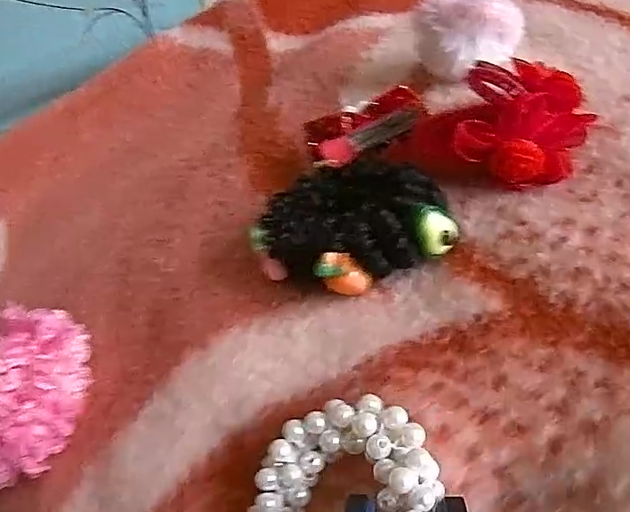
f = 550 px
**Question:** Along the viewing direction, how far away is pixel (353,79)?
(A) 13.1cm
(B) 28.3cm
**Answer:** (B) 28.3cm

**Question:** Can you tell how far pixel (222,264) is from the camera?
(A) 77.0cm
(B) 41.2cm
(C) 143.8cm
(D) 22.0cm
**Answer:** (D) 22.0cm

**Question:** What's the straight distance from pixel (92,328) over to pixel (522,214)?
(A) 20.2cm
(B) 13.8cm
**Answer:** (A) 20.2cm

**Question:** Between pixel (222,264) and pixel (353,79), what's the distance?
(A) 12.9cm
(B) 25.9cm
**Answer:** (A) 12.9cm

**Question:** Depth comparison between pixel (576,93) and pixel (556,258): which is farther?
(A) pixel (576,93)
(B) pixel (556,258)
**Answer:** (A) pixel (576,93)

